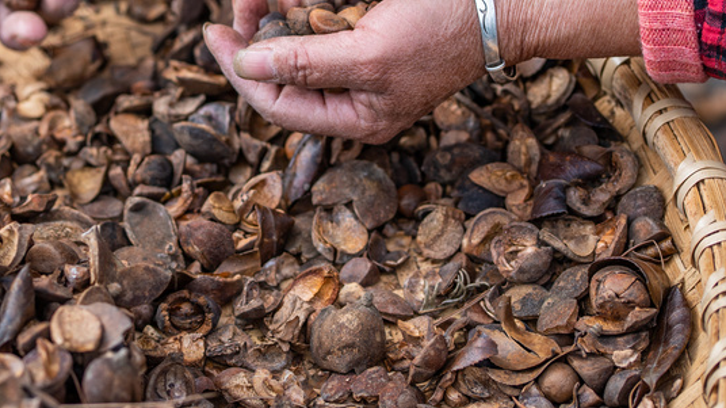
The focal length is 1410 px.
- Tell me how wide the dried camellia seed shell near (347,338) is. (Unit: centimetres) No need to be exact.
- Probably around 3 centimeters.
- Compute the depth of the dried camellia seed shell near (347,338) in camera coordinates. (Unit: centimetres) No need to be exact.
- I'd say 54 centimeters.
